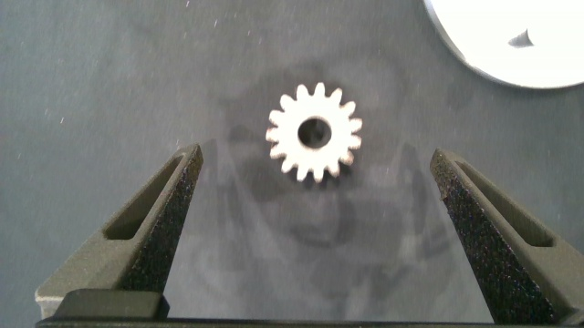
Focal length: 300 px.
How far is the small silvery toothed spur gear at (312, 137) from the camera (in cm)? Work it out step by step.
Physical span ≈ 3.7 cm
Endpoints: (311, 171), (315, 86)
Span in the image = √((315 − 311)² + (171 − 86)²) = 85 px
Distance = focal length × physical span ÷ span in the image = 300 × 3.7 ÷ 85 = 13.1 cm
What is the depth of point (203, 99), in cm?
14.7
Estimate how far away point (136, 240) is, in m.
0.076
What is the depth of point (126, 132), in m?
0.148
